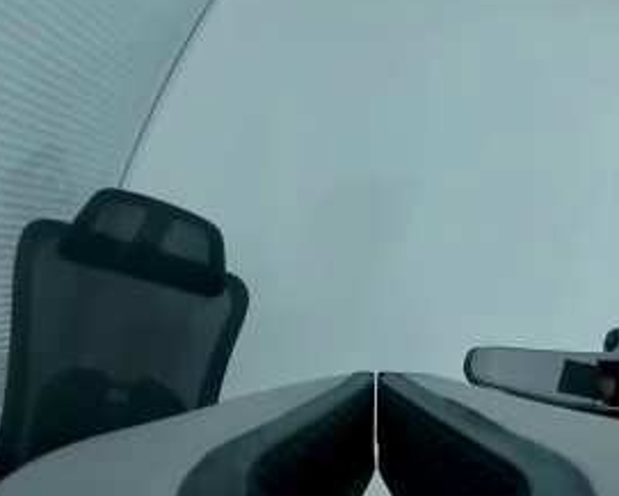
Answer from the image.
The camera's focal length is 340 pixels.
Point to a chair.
column 108, row 332
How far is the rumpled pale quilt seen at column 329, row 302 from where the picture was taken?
I can't spot any rumpled pale quilt.
